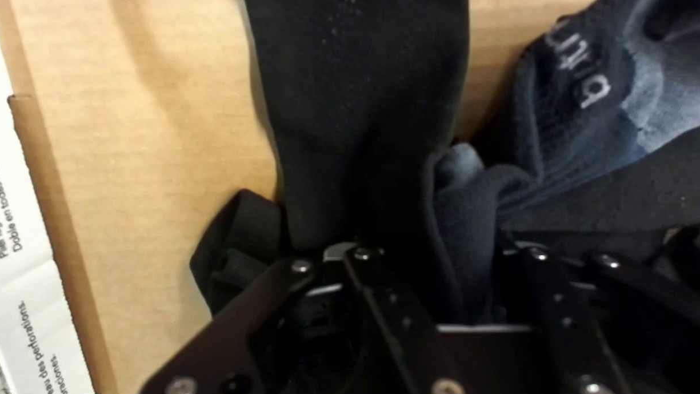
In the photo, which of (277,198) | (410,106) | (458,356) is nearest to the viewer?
(458,356)

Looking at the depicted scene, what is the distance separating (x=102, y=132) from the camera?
0.175 metres

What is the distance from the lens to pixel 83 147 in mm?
177

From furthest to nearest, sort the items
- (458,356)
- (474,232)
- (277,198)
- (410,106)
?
(277,198) > (410,106) > (474,232) > (458,356)

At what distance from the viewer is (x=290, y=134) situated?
6.29 inches

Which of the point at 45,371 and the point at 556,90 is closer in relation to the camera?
the point at 556,90

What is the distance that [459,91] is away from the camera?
147 millimetres

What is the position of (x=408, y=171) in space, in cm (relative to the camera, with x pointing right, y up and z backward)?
(1.9, 0.8, -14.0)

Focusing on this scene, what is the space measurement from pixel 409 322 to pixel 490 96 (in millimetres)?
106

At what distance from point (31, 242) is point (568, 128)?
8.53 inches

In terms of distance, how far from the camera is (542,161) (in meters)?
0.140

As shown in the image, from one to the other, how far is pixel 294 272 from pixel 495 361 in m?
0.055

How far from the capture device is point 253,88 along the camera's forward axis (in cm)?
16.6

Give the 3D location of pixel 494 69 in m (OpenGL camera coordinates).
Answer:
(0.055, 0.048, -0.159)

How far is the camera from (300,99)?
15.6cm

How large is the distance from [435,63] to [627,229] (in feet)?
0.312

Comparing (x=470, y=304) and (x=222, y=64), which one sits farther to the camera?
(x=222, y=64)

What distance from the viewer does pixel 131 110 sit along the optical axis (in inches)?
6.75

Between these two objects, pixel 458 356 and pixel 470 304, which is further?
pixel 470 304

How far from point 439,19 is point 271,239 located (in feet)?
0.342

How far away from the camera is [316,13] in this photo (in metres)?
0.148

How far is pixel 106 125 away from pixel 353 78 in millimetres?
106

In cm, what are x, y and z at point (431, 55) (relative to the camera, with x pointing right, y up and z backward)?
(2.8, 4.9, -14.6)
